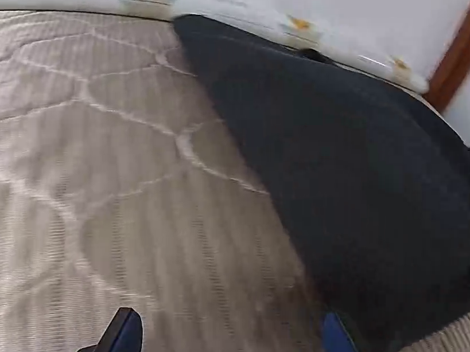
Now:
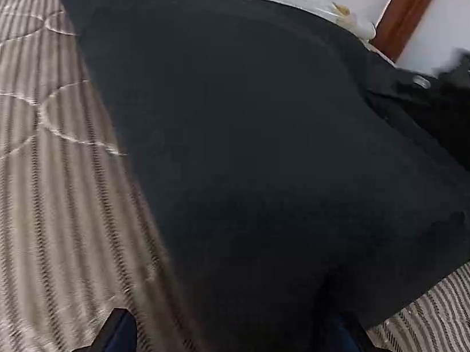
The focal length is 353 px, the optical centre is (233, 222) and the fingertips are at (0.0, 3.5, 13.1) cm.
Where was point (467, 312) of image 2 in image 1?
out of view
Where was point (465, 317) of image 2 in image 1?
out of view
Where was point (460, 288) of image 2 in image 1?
out of view
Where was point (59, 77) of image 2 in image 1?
[191, 115]
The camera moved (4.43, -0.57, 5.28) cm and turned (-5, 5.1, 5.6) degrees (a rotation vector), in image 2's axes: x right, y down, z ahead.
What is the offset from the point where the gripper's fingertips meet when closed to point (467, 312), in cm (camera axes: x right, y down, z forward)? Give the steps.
In image 1: out of view, so can't triangulate
Depth ≈ 17.1 cm
Right of the camera ≈ 14.0 cm
Down from the camera ≈ 5.4 cm
Offset = (right, down, depth) − fingertips = (14.0, 5.4, 17.1) − (0.0, 3.5, 13.1) = (14.0, 1.9, 4.0) cm
If I closed now, would that point be between the fingertips? no
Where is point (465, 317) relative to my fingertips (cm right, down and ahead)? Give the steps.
In image 1: out of view, so can't triangulate
Depth ≈ 16.8 cm
Right of the camera ≈ 13.6 cm
Down from the camera ≈ 5.5 cm
Offset = (right, down, depth) − fingertips = (13.6, 5.5, 16.8) − (0.0, 3.5, 13.1) = (13.6, 2.0, 3.7) cm
If I closed now, would that point be between the fingertips? no
